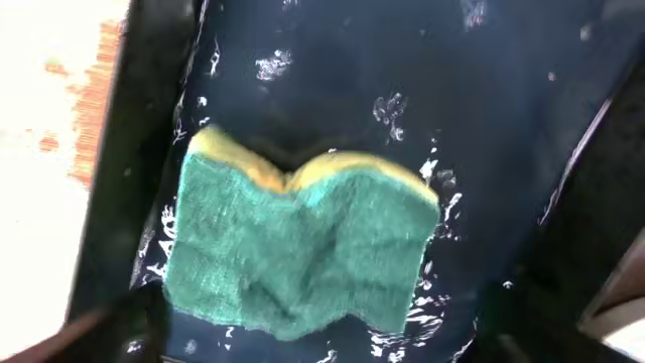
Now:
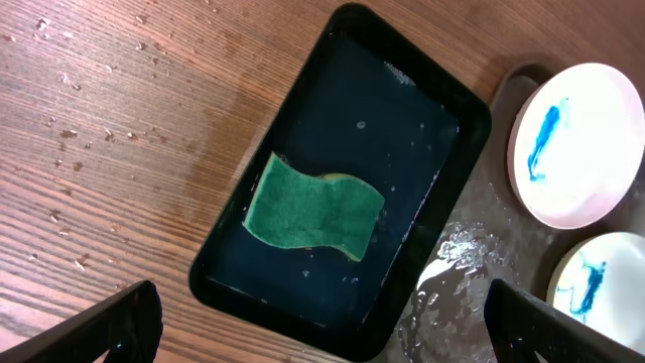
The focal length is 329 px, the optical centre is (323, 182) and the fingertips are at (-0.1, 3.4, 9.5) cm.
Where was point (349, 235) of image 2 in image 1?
[367, 288]
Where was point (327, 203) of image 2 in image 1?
[308, 240]
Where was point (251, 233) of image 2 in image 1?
[174, 302]
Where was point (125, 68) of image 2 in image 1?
out of view
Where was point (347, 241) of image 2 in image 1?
[365, 300]
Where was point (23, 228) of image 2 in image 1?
out of view
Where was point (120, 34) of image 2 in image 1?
out of view
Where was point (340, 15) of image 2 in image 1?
out of view
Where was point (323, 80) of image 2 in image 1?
out of view
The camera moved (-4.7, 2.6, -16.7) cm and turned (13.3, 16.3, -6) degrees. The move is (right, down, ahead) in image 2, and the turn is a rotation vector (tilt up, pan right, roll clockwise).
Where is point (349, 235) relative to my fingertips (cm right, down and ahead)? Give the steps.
In image 1: (367, 288)
Lens distortion: small
Corrected for the turn = (367, 288) rotated by (-13.3, -16.3, 6) degrees = (255, 382)
Shift in y = 382 - 235 = 147 px
Pixels from centre = 382 - 182 = 200 px
Depth = (focal length · move down - pixels from centre · move ahead) / shift = (329 · 2.6 - 200 · (-16.7)) / 147 = (855.4 - (-3340)) / 147 = 4195.4 / 147 = 28.5 cm
Right of the camera = (x - centre x) · depth / focal length = (349 - 323) · 28.5 / 329 = 2.3 cm
Down from the camera = (y - centre y) · depth / focal length = (235 - 182) · 28.5 / 329 = 4.6 cm
Offset = (right, down, depth) - fingertips = (2.3, 4.6, 28.5) - (-0.1, 3.4, 9.5) = (2.4, 1.2, 19.0) cm
Between the fingers? no
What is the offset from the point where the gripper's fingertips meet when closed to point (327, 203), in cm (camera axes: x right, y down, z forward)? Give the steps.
In image 1: (308, 240)
Lens distortion: small
Corrected for the turn = (308, 240) rotated by (-13.3, -16.3, 6) degrees = (194, 323)
Shift in x = 194 - 327 = -133 px
Pixels from centre = 194 - 323 = -129 px
Depth = (focal length · move right - pixels from centre · move ahead) / shift = (329 · (-4.7) - (-129) · (-16.7)) / (-133) = (-1546.3 - 2154.3) / (-133) = -3700.6 / (-133) = 27.8 cm
Right of the camera = (x - centre x) · depth / focal length = (327 - 323) · 27.8 / 329 = 0.3 cm
Down from the camera = (y - centre y) · depth / focal length = (203 - 182) · 27.8 / 329 = 1.8 cm
Offset = (right, down, depth) - fingertips = (0.3, 1.8, 27.8) - (-0.1, 3.4, 9.5) = (0.4, -1.6, 18.3) cm
Between the fingers? no
